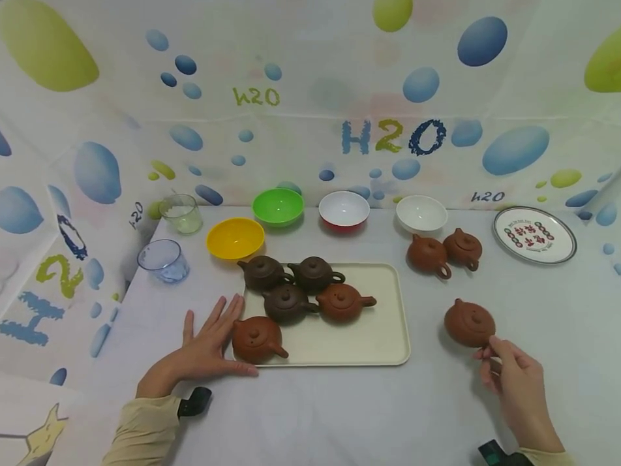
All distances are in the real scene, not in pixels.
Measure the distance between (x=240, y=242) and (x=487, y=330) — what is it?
1.576 ft

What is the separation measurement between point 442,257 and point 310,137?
0.367 meters

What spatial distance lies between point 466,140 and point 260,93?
39.4 cm

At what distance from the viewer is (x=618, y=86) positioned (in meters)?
0.462

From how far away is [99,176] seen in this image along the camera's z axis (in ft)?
2.000

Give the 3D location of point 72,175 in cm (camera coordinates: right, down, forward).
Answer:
(-38.6, -10.4, 54.4)

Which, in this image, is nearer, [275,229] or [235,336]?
[235,336]

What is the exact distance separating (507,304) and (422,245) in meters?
0.214

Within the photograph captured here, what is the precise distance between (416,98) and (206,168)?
17.09 inches

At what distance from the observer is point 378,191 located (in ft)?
2.350

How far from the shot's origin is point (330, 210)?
2.198 ft

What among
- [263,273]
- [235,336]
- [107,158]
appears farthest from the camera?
[107,158]

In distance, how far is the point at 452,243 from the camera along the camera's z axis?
24.68 inches

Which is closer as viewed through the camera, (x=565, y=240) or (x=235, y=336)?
(x=235, y=336)

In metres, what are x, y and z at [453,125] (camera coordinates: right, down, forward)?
(0.265, -0.221, 0.558)

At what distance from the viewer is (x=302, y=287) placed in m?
0.577

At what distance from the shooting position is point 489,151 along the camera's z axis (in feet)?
1.960

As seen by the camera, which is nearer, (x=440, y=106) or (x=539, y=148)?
(x=440, y=106)

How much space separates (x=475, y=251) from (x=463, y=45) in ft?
1.339

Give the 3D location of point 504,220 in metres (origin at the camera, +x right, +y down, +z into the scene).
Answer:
(0.463, -0.033, 0.707)

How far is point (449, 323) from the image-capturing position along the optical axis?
500mm

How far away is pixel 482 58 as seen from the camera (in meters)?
0.454

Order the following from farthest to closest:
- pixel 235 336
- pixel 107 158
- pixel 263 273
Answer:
pixel 107 158 > pixel 263 273 > pixel 235 336
